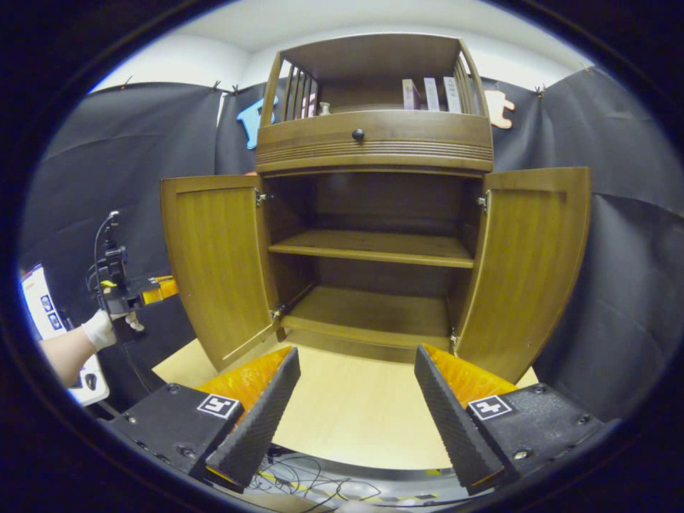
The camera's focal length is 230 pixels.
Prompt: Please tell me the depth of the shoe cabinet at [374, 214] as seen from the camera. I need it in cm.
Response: It's about 81.3 centimeters away.

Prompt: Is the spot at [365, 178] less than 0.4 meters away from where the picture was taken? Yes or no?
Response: No.

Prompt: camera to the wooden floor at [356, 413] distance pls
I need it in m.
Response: That's 0.431 meters.

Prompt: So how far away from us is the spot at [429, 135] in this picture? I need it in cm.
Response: Estimated at 38.4 centimeters.

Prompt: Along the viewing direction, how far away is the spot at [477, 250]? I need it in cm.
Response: Estimated at 45.6 centimeters.

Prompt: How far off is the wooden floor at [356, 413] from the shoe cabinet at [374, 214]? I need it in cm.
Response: My estimate is 72.8 centimeters.

